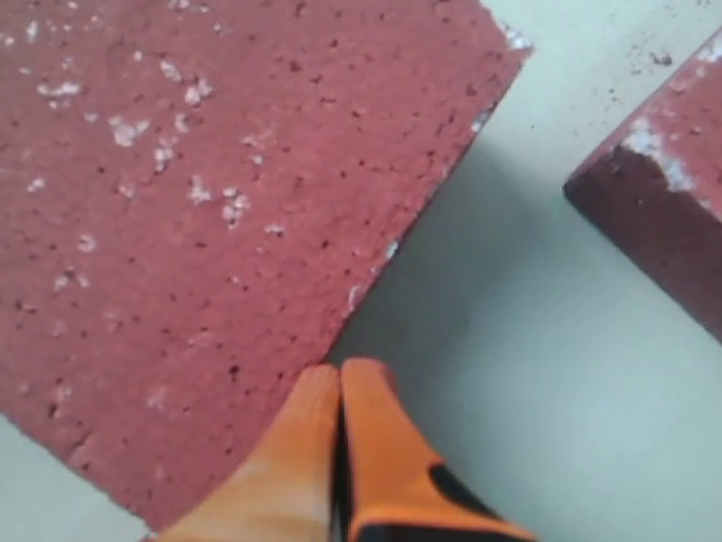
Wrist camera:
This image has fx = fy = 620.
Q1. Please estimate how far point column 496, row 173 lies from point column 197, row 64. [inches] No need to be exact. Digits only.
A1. 4

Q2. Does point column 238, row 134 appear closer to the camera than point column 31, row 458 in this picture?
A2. yes

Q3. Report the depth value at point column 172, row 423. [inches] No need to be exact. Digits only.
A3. 5

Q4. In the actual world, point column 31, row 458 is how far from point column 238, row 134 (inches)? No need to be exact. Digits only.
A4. 5

